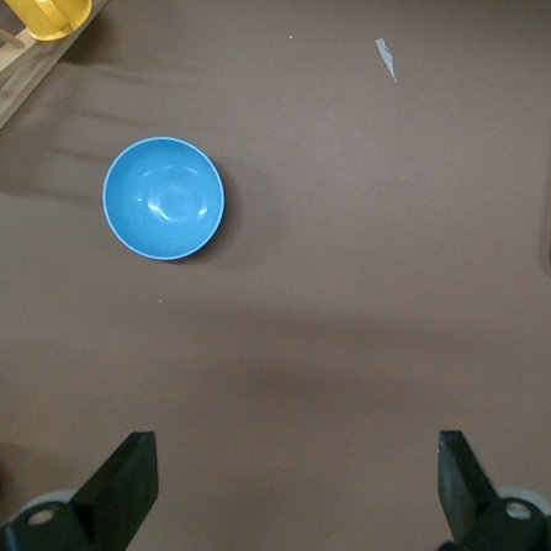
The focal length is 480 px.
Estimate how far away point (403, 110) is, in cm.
56.4
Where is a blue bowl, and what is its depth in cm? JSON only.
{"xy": [162, 184], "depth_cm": 55.3}
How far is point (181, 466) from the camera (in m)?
0.595
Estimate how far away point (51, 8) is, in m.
0.462
